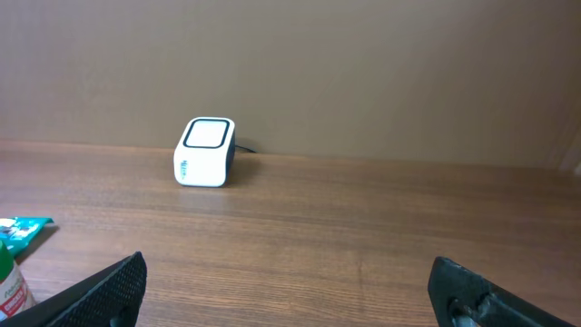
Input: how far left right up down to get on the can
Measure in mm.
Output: 226 left / 134 down
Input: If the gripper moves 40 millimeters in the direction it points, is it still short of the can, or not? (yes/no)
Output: yes
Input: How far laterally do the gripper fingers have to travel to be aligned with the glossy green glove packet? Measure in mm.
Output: 339 left
